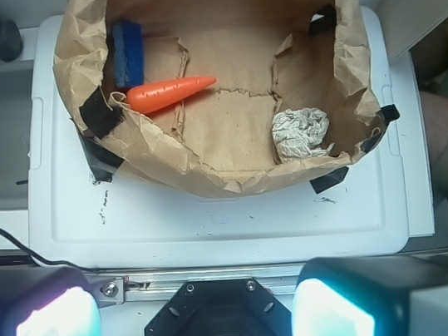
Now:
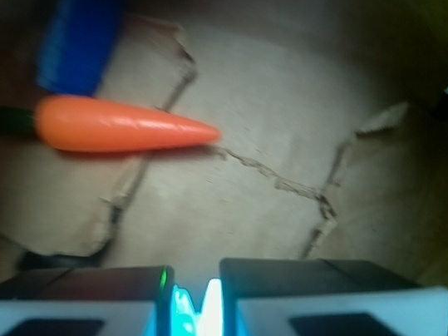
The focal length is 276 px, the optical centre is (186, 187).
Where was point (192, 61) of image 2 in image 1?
[187, 51]
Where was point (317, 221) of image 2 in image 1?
[274, 104]
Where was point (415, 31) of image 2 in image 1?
[283, 0]
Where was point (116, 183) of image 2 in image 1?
[174, 121]
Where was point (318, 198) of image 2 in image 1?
[271, 93]
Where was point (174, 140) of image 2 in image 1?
[196, 88]
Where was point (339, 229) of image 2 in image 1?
[286, 103]
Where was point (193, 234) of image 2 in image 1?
[219, 133]
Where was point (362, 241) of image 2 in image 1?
[299, 105]
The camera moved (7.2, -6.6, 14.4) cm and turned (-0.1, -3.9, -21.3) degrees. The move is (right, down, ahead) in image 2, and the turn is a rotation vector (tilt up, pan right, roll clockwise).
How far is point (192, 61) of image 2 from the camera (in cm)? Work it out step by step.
In image 1: (187, 51)
Lens distortion: small
Corrected for the turn = (187, 51) rotated by (0.1, 3.9, 21.3) degrees = (255, 62)
Disparity in x = 255 - 192 = 63 px
Pixels from centre = 255 - 186 = 69 px
Depth = (focal length * move right - pixels from centre * move ahead) / disparity = (276 * 7.2 - 69 * 14.4) / 63 = (1987.2 - 993.6) / 63 = 993.6 / 63 = 15.8 cm
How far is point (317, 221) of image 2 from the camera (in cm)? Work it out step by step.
In image 1: (274, 104)
Lens distortion: small
Corrected for the turn = (274, 104) rotated by (0.1, 3.9, 21.3) degrees = (320, 143)
Disparity in y = 143 - 221 = -78 px
Pixels from centre = 143 - 187 = -44 px
Depth = (focal length * move down - pixels from centre * move ahead) / disparity = (276 * (-6.6) - (-44) * 14.4) / (-78) = (-1821.6 - (-633.6)) / (-78) = -1188 / (-78) = 15.2 cm
